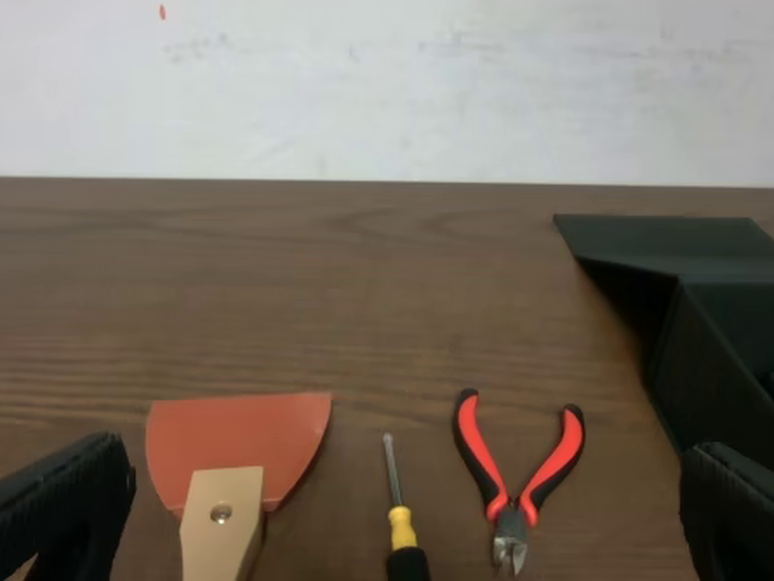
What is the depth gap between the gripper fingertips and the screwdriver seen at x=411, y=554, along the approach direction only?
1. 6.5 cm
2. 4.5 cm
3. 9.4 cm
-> 3.
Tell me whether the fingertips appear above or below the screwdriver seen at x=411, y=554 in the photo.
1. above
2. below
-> 1.
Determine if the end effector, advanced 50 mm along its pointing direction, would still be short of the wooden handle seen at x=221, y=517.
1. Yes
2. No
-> 1.
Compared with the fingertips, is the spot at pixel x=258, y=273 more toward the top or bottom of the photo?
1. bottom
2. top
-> 2.
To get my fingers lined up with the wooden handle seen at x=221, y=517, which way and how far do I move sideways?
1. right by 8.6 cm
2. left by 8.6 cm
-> 2.
